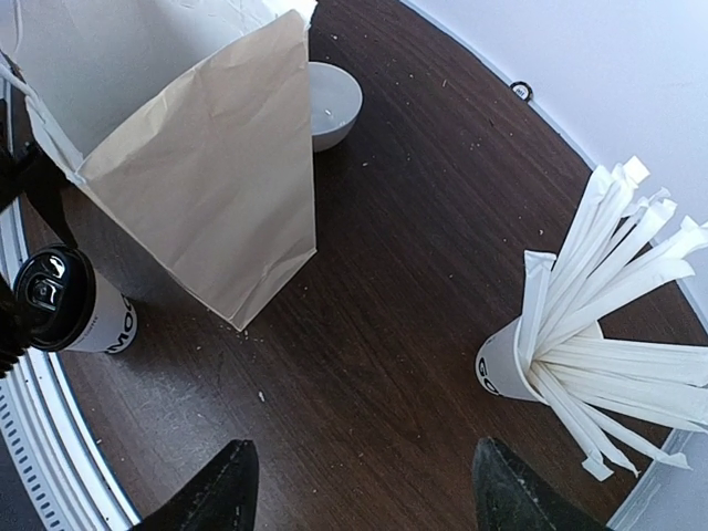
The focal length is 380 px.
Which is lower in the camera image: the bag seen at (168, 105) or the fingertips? The fingertips.
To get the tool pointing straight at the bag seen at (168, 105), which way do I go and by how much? Left: 6.8 cm / up: 9.2 cm.
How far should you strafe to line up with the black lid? Left: 23.0 cm.
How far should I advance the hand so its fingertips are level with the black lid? 13.0 cm.
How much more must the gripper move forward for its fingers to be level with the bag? 6.0 cm.
